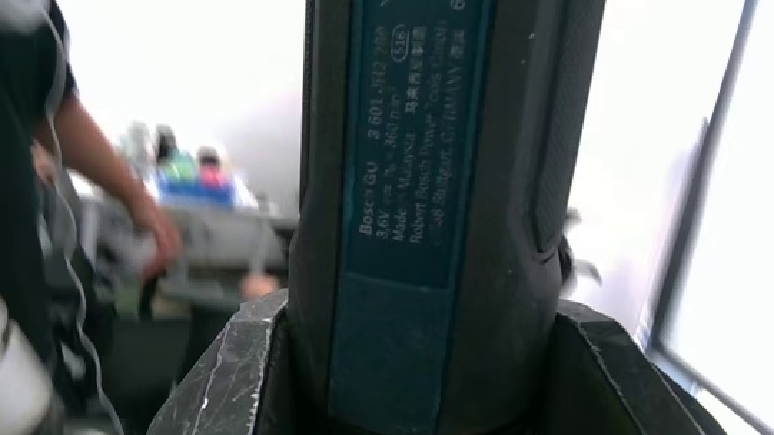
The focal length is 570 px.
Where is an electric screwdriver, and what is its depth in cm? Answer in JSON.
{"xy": [452, 22], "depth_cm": 5.8}
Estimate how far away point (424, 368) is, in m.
0.069
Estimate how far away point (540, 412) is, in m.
0.084
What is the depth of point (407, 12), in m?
0.059
